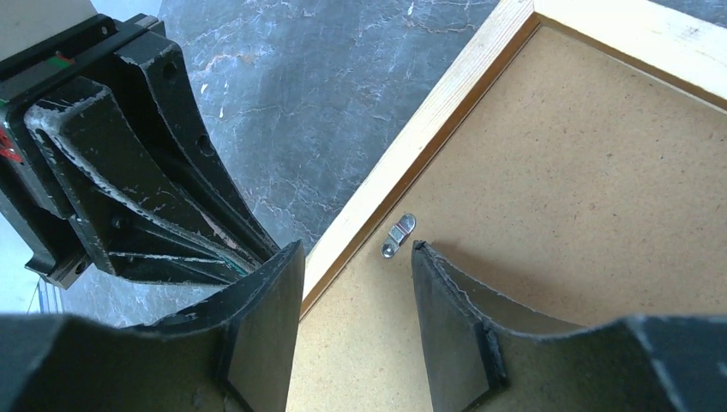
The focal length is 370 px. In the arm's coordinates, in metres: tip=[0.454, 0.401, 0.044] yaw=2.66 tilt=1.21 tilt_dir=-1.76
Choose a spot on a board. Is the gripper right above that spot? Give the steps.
Board: at (567, 196)
Where the gripper would land: (383, 252)
Offset right in the picture ≈ 0.074 m
Offset up in the picture ≈ 0.013 m
Picture right, in the arm's axes = (cos(yaw), sin(yaw)) = (cos(2.66), sin(2.66)) = (-0.886, 0.463)
Picture up, in the arm's axes = (-sin(yaw), cos(yaw)) = (-0.463, -0.886)
Move = offset right × picture right + offset up × picture up = 0.074 × (-0.886, 0.463) + 0.013 × (-0.463, -0.886) = (-0.072, 0.023) m
Goal = tip + move = (0.454, 0.401) + (-0.072, 0.023) = (0.382, 0.424) m
Length of the move = √((-0.072)² + 0.023²) = 0.076 m
Lined up (within 0.02 m)? 0.076 ≥ 0.02, so no
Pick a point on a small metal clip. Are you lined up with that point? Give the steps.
Small metal clip: at (402, 227)
Where the gripper would land: (383, 252)
Offset right in the picture ≈ 0.010 m
Offset up in the picture ≈ 0.010 m
Picture right, in the arm's axes = (cos(yaw), sin(yaw)) = (cos(2.66), sin(2.66)) = (-0.886, 0.463)
Picture up, in the arm's axes = (-sin(yaw), cos(yaw)) = (-0.463, -0.886)
Move = offset right × picture right + offset up × picture up = 0.010 × (-0.886, 0.463) + 0.010 × (-0.463, -0.886) = (-0.013, -0.004) m
Goal = tip + move = (0.454, 0.401) + (-0.013, -0.004) = (0.441, 0.397) m
Length of the move = √((-0.013)² + (-0.004)²) = 0.014 m
Lined up (within 0.02 m)? 0.014 < 0.02, so yes
